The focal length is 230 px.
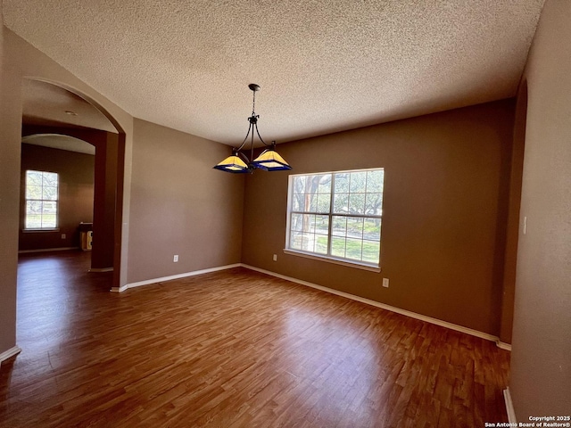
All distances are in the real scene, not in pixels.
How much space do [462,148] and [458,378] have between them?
2431 mm

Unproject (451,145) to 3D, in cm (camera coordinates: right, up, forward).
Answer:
(206, 85, 285)

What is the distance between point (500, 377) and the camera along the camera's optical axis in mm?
1936

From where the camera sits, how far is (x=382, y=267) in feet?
11.1

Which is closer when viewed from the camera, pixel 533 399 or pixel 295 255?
pixel 533 399

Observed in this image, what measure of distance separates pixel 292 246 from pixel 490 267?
2995 millimetres

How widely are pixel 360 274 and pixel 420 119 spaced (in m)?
2.36

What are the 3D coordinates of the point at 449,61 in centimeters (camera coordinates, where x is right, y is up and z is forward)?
(141, 131, 198)

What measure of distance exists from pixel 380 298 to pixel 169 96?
3.99 meters

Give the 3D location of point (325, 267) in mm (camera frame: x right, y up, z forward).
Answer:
(693, -942, 4012)

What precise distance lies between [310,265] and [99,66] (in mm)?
3856

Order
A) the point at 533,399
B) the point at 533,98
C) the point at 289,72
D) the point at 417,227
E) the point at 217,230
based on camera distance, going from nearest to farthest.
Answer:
1. the point at 533,399
2. the point at 533,98
3. the point at 289,72
4. the point at 417,227
5. the point at 217,230

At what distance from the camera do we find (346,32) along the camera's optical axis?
171cm

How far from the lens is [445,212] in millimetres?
2875

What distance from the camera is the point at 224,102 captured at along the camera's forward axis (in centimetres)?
300

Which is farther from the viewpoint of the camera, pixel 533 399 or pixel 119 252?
pixel 119 252

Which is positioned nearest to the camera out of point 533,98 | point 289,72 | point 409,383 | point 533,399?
point 533,399

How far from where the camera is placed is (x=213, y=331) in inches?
100.0

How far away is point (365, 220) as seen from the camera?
12.0 ft

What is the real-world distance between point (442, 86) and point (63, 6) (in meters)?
3.27

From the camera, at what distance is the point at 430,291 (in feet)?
9.73

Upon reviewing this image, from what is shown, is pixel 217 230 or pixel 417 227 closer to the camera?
pixel 417 227

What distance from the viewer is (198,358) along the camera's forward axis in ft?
6.74
